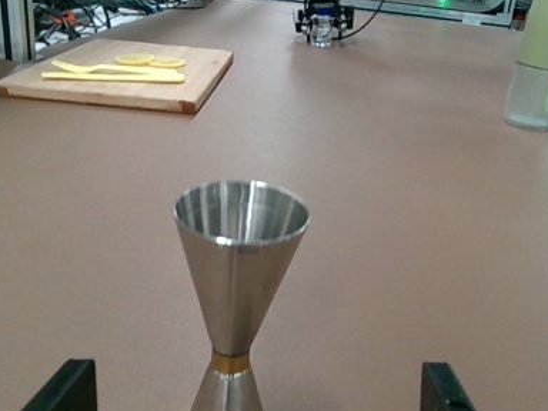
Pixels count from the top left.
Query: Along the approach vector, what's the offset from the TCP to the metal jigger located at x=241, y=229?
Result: About 4.3 centimetres along the axis.
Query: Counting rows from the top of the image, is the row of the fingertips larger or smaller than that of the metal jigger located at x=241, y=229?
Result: The row number is larger for the fingertips.
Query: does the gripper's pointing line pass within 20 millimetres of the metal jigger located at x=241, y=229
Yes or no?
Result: no
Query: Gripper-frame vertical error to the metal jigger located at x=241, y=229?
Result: Shift 3.4 centimetres up.
